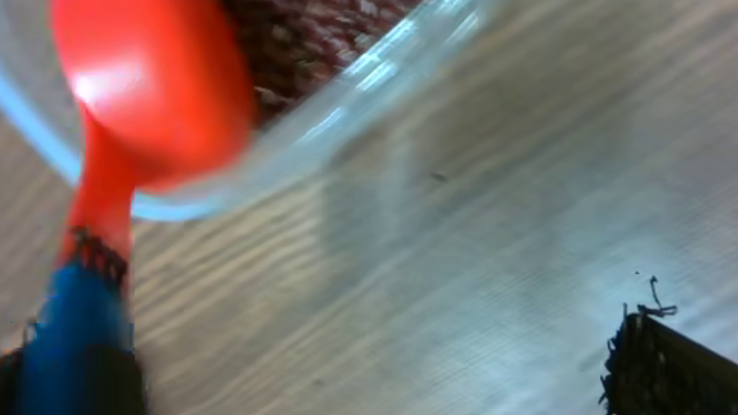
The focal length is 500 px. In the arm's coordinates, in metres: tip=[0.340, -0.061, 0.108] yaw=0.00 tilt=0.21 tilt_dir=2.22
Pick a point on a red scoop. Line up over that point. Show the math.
Red scoop: pixel (150, 74)
Where the gripper would land: (412, 166)
Offset right in the image: about -0.067 m
Offset up in the image: about 0.044 m
Image right, in the arm's axes = (cos(yaw), sin(yaw)) = (cos(0.00), sin(0.00)) = (1.000, 0.000)
Image up, in the arm's axes = (-sin(yaw), cos(yaw)) = (0.000, 1.000)
Move = offset right * image right + offset up * image up = -0.067 * (1.000, 0.000) + 0.044 * (0.000, 1.000) = (-0.067, 0.044) m
Goal = tip + move = (0.340, -0.061) + (-0.067, 0.044) = (0.273, -0.017) m
Length of the move = sqrt((-0.067)^2 + 0.044^2) = 0.080 m
Lined up before the move (within 0.02 m)? 0.080 >= 0.02, so no
